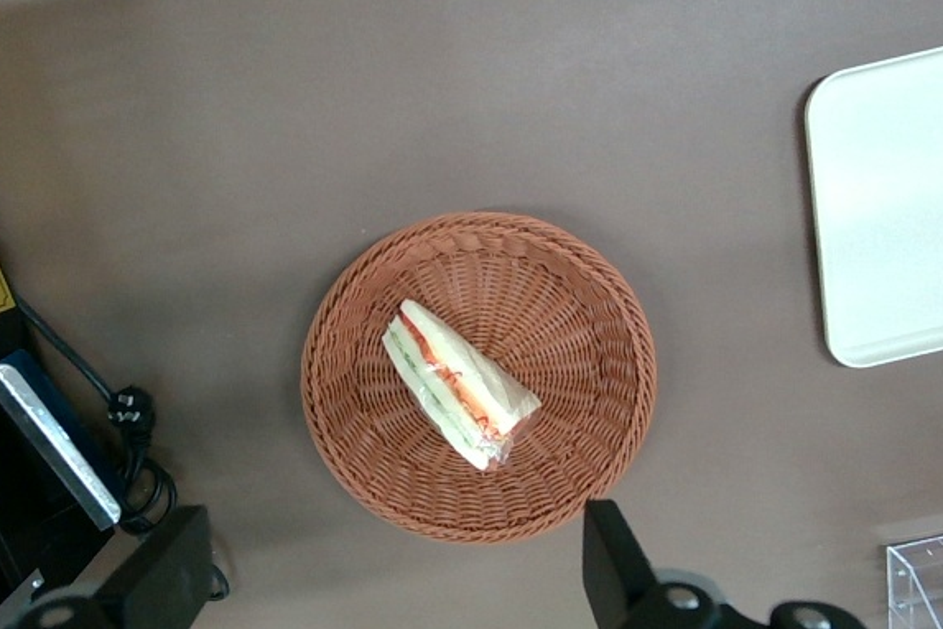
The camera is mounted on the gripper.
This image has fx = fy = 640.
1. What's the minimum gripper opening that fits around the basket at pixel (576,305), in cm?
~29.2 cm
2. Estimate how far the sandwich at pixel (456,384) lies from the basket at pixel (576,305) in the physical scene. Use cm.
~13.9 cm
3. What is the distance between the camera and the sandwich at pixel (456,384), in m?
~0.488 m
